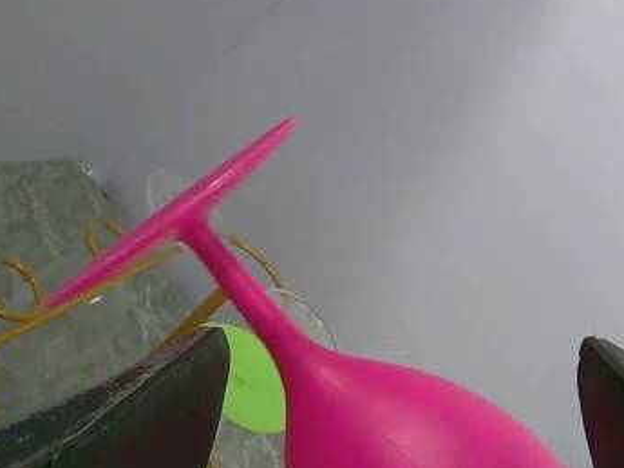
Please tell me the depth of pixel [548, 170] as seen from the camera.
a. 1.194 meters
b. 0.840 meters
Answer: b
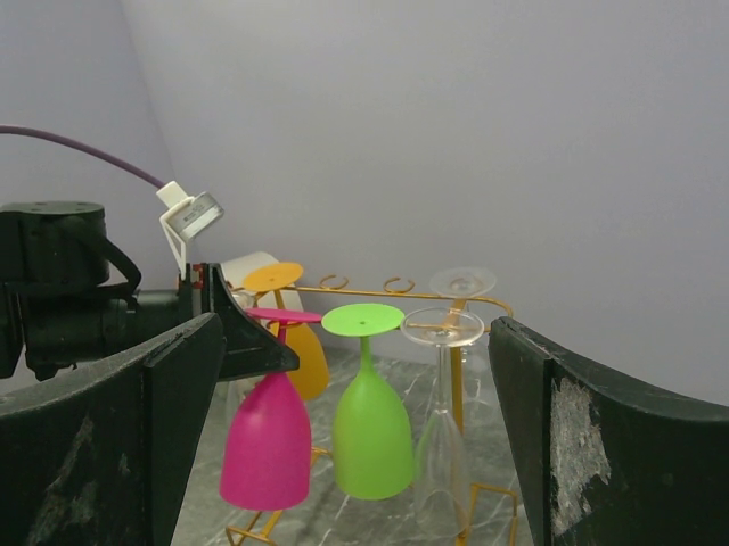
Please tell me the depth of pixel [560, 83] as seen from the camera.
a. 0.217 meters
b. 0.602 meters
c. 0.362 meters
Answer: b
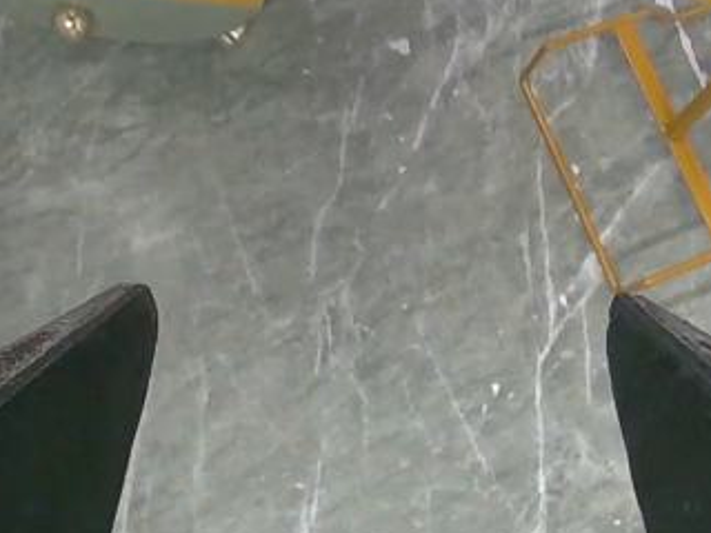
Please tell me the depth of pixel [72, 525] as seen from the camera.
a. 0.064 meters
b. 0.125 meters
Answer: b
